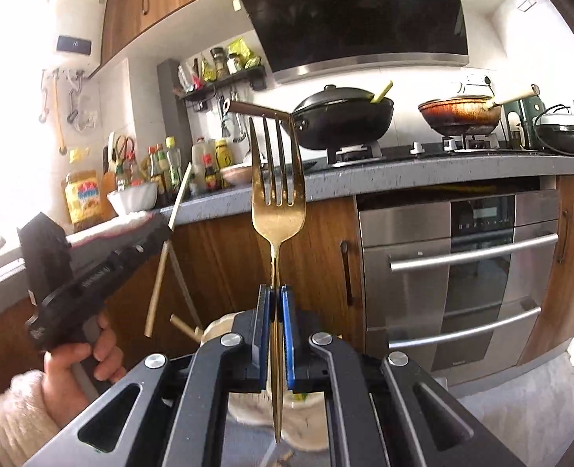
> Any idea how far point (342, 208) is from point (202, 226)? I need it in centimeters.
About 32.0 cm.
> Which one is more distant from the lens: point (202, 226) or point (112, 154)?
Point (112, 154).
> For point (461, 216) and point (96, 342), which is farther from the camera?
Point (461, 216).
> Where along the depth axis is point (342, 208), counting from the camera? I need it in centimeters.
About 45.9 cm.
